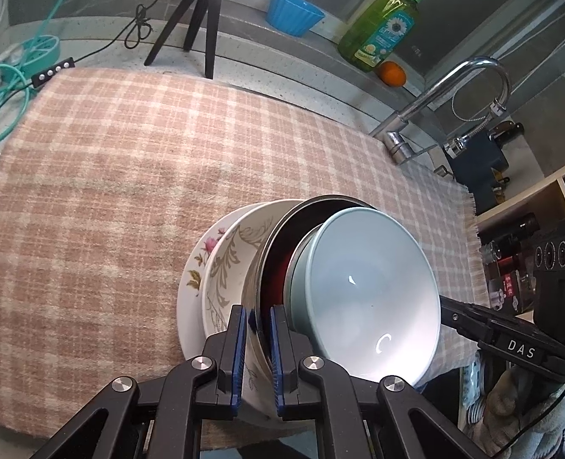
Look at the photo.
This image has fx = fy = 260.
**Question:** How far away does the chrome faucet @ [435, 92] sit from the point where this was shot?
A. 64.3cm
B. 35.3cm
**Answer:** B

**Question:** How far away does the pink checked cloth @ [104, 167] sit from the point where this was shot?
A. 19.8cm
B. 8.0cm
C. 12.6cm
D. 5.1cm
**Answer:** A

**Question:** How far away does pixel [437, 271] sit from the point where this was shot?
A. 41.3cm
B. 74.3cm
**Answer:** A

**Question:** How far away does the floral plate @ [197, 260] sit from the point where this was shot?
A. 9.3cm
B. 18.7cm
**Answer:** B

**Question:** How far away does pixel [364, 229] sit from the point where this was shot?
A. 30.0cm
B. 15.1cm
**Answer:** B

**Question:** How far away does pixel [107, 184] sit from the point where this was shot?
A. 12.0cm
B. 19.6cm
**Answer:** B

